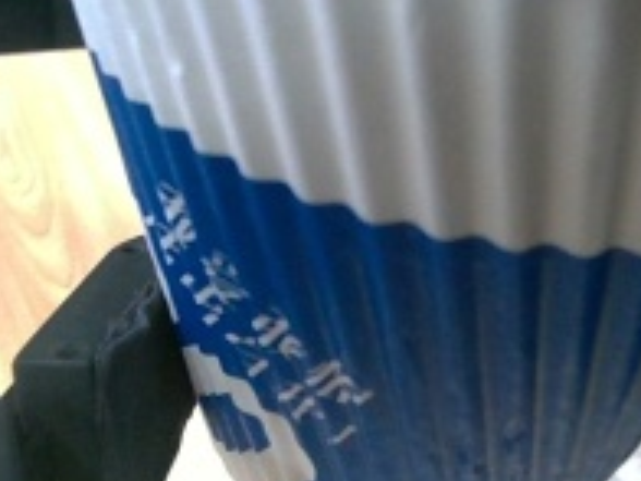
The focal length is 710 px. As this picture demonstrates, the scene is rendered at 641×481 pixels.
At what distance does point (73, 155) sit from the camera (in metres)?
0.382

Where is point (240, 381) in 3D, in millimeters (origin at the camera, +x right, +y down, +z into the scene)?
(-7, 13, 68)

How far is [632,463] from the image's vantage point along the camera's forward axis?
192mm

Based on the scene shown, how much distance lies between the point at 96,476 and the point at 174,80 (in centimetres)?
4.0

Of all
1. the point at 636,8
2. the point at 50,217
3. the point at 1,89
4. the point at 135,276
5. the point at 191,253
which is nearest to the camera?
the point at 636,8

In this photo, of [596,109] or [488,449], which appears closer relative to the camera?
[596,109]

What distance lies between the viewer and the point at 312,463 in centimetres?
7.0

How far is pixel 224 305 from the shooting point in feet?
0.201

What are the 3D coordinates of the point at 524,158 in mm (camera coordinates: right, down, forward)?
(13, -5, 43)

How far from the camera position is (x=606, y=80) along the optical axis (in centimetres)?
3.9

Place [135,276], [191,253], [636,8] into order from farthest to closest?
[135,276]
[191,253]
[636,8]

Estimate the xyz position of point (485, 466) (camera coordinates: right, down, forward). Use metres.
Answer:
(0.015, 0.021, 0.065)

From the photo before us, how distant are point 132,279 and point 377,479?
35mm

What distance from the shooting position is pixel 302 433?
0.222 feet

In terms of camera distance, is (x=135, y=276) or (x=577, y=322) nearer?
(x=577, y=322)

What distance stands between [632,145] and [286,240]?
2.4cm

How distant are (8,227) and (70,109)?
0.128 metres

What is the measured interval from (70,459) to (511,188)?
48 millimetres

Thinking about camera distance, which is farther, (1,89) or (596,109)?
(1,89)

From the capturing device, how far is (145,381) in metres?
0.074

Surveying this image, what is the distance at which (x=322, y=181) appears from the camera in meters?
0.048

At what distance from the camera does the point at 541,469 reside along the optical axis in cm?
6.6
